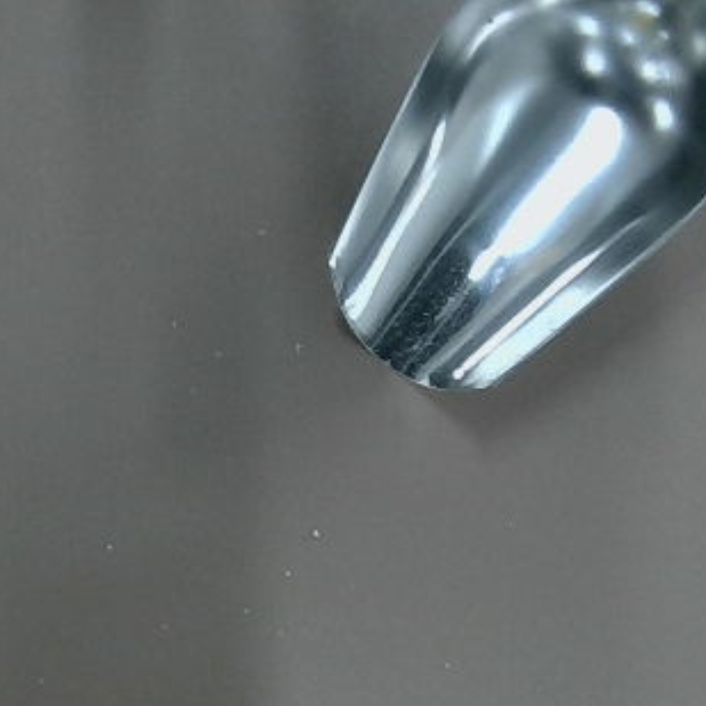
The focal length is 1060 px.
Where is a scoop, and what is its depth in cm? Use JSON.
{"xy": [574, 108], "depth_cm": 33.6}
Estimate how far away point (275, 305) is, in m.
0.36
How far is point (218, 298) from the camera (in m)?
0.36
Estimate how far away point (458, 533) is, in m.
0.35
